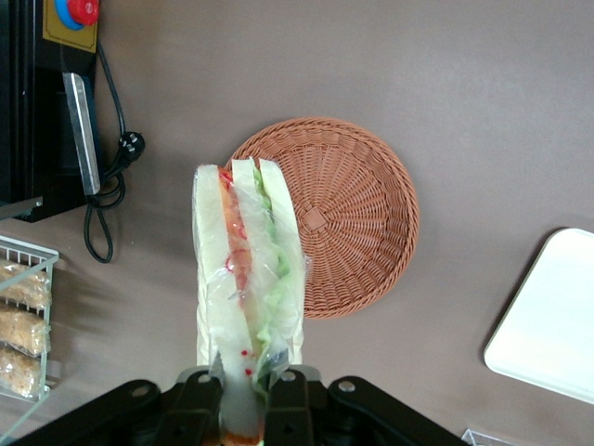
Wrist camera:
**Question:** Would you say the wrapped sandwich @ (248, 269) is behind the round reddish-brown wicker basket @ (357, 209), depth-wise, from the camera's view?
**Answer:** no

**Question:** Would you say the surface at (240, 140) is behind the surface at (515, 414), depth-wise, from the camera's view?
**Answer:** no

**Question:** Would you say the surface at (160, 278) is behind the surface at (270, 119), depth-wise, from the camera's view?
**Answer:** yes

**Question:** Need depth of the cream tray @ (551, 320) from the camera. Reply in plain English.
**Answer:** The cream tray @ (551, 320) is at a depth of 570mm.

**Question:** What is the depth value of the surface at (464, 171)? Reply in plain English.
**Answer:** Along the camera's viewing axis, the surface at (464, 171) is 523mm out.

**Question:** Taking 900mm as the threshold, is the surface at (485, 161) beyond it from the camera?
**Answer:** no

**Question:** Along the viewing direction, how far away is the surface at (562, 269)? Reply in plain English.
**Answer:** The photo places the surface at (562, 269) at a depth of 545mm.

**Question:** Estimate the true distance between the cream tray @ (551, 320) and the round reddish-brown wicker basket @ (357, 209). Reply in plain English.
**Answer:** The distance from the cream tray @ (551, 320) to the round reddish-brown wicker basket @ (357, 209) is 362mm.

